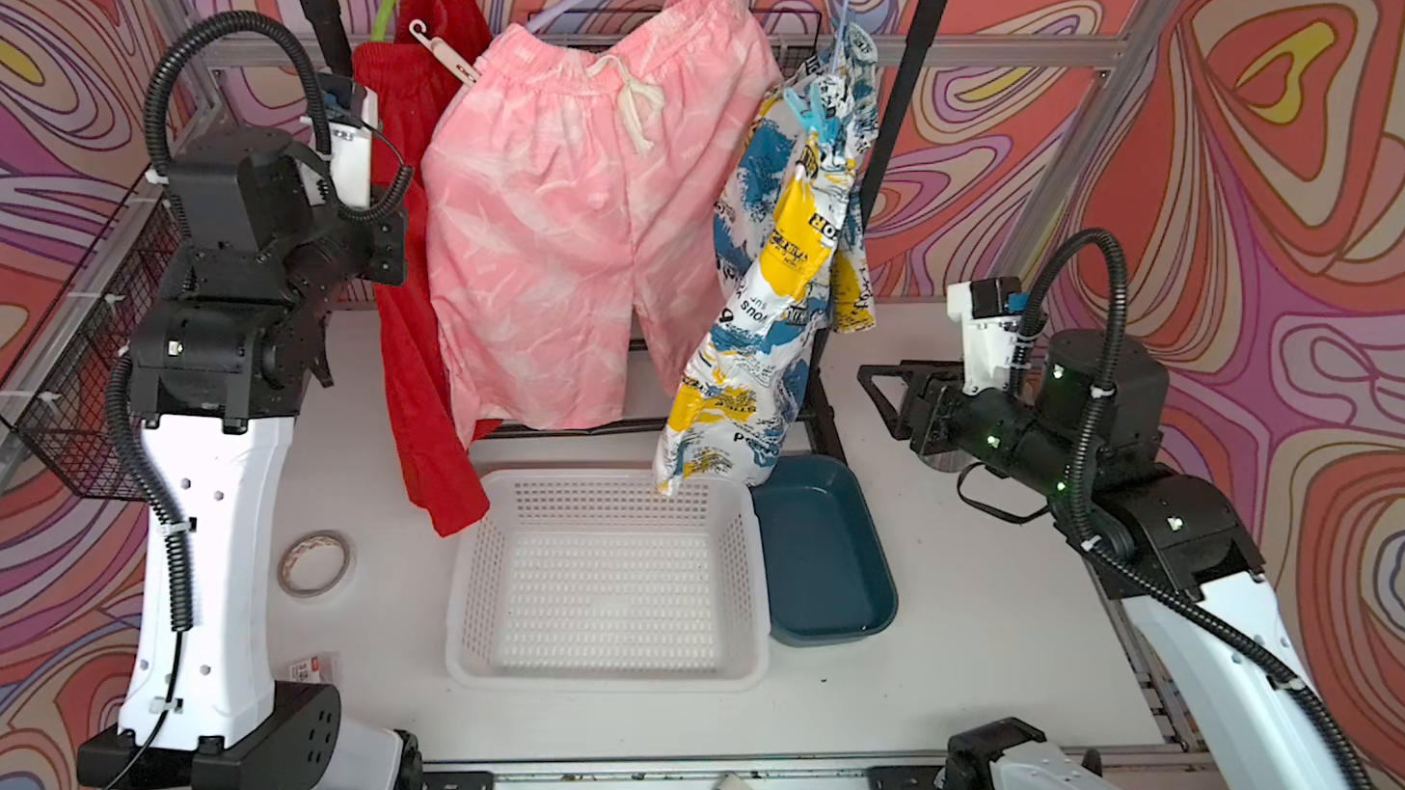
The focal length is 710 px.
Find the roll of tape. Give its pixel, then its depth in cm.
(319, 565), 92.4 cm
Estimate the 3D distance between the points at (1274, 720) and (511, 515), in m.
0.741
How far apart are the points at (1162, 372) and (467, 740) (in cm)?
81.4
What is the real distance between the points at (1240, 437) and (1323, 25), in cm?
40.7
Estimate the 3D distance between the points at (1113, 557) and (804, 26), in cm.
74.4
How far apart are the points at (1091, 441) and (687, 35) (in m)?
0.502
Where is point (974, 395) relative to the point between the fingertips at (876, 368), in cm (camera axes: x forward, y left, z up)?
-9.9, -4.3, -2.1
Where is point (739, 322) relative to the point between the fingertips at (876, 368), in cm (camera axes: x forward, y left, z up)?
-4.2, 13.5, 4.0
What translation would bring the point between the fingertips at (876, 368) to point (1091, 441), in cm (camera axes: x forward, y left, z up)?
-20.5, -6.5, -4.8
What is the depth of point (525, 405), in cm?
88.5
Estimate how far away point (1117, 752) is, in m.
0.712
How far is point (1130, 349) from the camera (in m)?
0.465
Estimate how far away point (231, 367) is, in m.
0.379
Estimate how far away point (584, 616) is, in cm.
88.0
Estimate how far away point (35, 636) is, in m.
0.669
